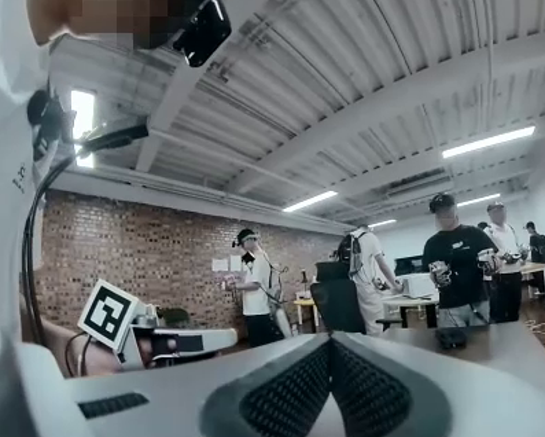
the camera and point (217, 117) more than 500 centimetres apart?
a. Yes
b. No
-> b. No
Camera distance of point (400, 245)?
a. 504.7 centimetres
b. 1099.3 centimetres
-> a. 504.7 centimetres
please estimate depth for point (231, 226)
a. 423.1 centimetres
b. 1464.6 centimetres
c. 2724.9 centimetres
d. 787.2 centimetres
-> a. 423.1 centimetres
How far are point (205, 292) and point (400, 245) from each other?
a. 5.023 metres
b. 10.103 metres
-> a. 5.023 metres
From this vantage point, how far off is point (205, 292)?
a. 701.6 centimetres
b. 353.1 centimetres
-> b. 353.1 centimetres
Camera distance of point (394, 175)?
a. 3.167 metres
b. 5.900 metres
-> a. 3.167 metres
